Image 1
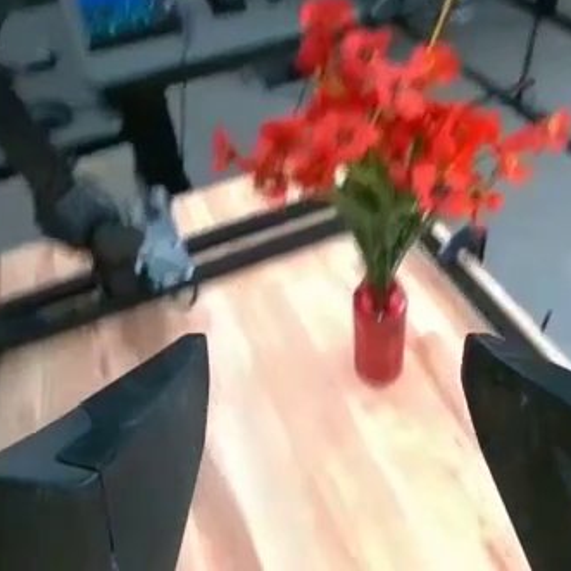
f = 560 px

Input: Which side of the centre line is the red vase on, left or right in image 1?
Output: right
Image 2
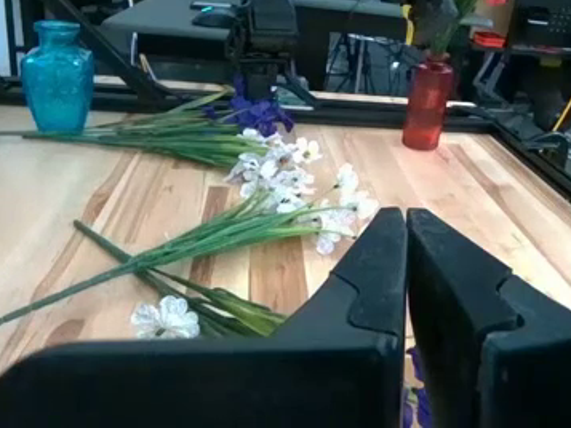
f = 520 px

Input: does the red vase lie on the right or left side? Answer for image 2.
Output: right
